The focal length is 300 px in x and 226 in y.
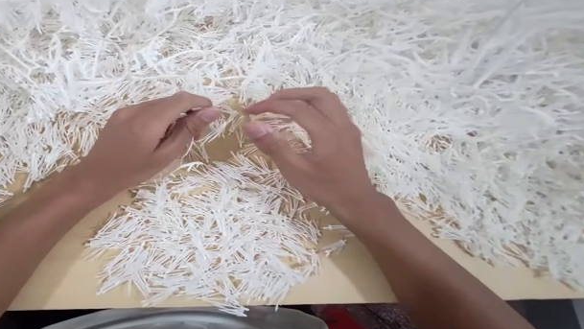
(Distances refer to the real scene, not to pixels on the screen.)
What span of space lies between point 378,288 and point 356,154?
194 millimetres

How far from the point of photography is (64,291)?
21.9 centimetres

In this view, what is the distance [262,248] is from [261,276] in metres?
0.031

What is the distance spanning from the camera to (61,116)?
0.228 meters

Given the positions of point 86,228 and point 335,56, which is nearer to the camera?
point 86,228

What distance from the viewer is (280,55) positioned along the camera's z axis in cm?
32.3

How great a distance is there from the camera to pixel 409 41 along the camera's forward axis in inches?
13.11

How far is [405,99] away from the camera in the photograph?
14.76 inches

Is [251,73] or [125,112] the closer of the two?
[125,112]

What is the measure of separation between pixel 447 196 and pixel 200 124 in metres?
0.281

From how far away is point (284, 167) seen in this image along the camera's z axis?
24.4 centimetres

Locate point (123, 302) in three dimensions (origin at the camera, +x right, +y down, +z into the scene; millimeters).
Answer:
(-138, 158, 238)

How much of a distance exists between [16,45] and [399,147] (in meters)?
0.396

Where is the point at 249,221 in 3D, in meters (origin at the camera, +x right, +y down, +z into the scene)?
(-0.039, 0.070, 0.292)

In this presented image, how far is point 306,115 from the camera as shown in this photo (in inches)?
9.40

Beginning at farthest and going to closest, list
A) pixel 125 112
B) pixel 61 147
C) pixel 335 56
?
1. pixel 335 56
2. pixel 61 147
3. pixel 125 112

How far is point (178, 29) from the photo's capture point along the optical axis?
0.282 m

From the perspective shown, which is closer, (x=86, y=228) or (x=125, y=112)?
(x=125, y=112)

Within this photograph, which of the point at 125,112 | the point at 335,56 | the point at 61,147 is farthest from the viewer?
the point at 335,56

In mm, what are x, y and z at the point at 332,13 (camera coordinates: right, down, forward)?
(40, -209, 341)

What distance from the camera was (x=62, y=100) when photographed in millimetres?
198

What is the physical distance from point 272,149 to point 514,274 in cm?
34.3

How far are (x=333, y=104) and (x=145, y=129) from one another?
147 millimetres
